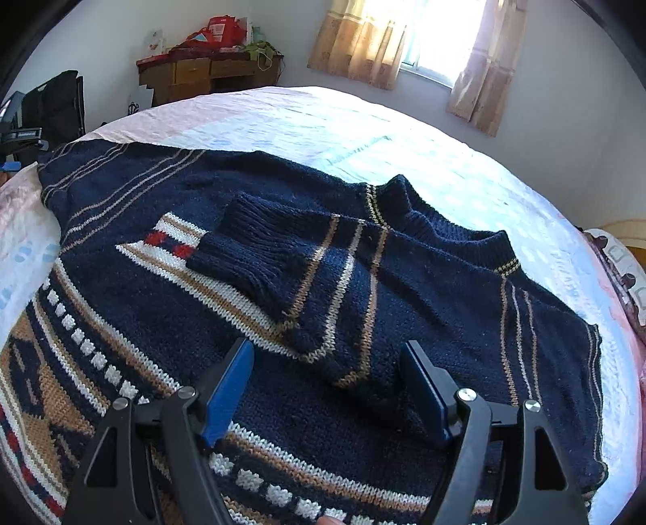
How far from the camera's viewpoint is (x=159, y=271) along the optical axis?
4.64 inches

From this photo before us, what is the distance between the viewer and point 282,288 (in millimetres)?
126

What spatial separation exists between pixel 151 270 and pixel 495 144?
6.766 feet

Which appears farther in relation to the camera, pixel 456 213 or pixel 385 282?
pixel 456 213

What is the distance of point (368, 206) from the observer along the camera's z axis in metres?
0.199

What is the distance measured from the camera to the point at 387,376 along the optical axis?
0.347 ft

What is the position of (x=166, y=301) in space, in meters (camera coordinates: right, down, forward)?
(-0.081, 0.012, 0.108)

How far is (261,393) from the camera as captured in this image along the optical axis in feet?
0.307

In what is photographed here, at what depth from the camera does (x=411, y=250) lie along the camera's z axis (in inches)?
6.44

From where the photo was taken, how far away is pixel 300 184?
8.04 inches

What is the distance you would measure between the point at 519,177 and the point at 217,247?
2109mm

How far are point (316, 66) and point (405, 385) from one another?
2.257 metres

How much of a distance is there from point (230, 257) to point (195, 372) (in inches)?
2.53

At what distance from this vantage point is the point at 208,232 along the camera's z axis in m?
0.142

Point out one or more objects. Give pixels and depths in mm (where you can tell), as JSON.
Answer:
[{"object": "navy knit sweater", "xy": [424, 291], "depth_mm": 148}, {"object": "curtained window", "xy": [424, 36]}]

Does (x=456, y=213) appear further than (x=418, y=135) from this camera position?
No

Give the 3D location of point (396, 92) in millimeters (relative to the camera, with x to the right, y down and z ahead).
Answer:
(539, -1407, 1435)

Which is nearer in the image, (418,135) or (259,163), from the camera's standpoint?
(259,163)
